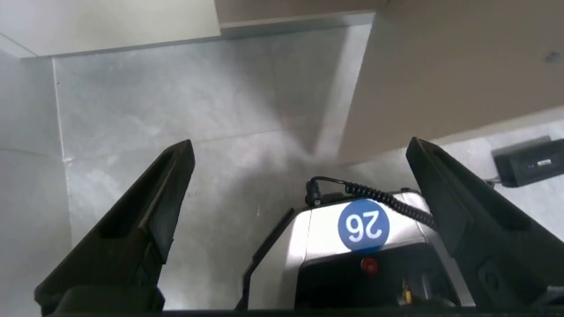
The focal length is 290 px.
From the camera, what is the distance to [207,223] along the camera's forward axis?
69.6 centimetres

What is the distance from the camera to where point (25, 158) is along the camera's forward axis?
573mm

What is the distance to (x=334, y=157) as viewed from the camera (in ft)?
2.396

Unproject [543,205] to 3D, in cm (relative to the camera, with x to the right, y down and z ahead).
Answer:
(75.7, 12.4, 82.3)

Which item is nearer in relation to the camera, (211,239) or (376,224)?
(376,224)

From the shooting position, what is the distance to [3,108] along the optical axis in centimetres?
53.3

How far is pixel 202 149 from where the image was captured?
0.691 metres

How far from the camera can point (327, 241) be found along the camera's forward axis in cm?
55.6

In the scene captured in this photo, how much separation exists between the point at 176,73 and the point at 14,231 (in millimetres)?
447

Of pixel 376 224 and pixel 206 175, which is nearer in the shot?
pixel 376 224

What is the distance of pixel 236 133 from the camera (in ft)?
2.271

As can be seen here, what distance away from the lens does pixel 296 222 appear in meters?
0.607

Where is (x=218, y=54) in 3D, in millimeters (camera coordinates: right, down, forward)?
(-151, -259, 680)

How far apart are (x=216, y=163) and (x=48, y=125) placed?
1.245ft

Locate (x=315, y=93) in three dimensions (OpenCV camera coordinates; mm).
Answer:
(81, -170, 708)

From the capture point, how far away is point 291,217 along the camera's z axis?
0.630 metres

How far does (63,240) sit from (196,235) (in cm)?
29.1

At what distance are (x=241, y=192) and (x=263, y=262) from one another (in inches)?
6.83

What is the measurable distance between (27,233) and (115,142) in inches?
9.61

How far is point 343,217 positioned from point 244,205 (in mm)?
257
